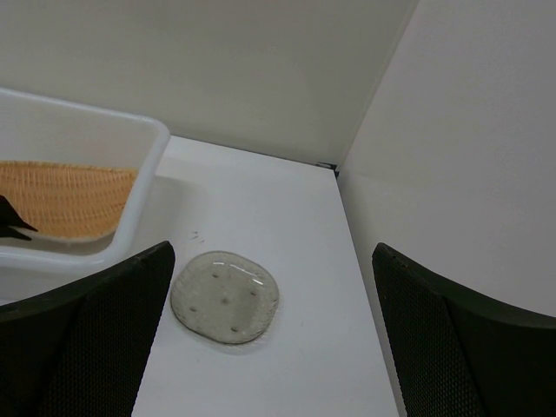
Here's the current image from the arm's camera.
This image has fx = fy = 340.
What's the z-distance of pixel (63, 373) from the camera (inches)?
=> Close to 3.0 in.
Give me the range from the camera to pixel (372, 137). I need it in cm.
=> That's 72.1 cm.
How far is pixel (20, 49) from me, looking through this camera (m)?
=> Its depth is about 0.654 m.
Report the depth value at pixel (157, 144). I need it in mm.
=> About 529 mm from the camera.
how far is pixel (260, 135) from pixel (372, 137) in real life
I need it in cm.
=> I'd say 25.9 cm.
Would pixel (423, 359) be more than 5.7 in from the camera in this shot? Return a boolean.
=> false
